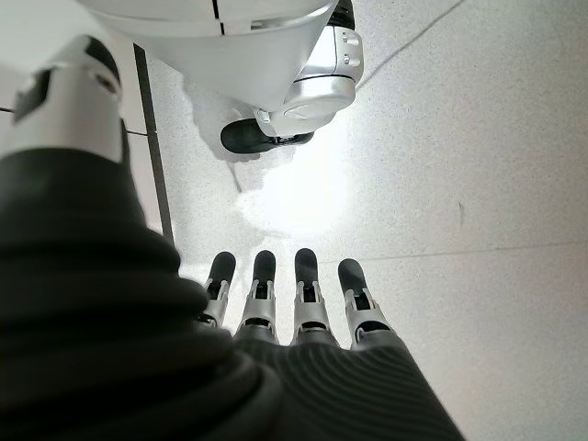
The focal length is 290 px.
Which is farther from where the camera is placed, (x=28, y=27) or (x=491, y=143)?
(x=491, y=143)

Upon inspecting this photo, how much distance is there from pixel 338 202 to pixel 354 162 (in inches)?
3.59

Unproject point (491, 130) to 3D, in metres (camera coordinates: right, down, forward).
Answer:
(0.447, -0.151, 0.609)

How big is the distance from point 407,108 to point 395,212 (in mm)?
216

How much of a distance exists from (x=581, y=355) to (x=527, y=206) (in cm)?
41.4

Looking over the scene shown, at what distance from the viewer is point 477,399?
0.71 m

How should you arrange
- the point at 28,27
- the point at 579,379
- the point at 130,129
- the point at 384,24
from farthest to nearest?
1. the point at 579,379
2. the point at 384,24
3. the point at 130,129
4. the point at 28,27

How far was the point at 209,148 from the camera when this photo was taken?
591mm

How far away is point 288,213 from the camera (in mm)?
619

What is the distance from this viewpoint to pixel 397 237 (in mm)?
637

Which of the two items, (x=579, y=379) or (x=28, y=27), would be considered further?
(x=579, y=379)

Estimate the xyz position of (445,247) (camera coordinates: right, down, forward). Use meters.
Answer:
(0.376, 0.096, 0.645)

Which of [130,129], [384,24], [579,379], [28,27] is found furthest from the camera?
[579,379]

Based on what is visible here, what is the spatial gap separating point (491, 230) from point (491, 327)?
0.759 feet

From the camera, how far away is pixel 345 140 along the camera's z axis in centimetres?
60.1

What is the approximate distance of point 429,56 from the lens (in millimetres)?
584

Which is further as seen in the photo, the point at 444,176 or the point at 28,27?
the point at 444,176

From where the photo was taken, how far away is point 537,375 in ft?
2.32

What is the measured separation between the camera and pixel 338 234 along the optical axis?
2.071 ft

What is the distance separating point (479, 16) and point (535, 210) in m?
0.42

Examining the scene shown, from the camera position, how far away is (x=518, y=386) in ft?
2.33

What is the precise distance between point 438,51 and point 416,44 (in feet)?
0.15

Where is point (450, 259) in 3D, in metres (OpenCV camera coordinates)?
(0.391, 0.123, 0.650)
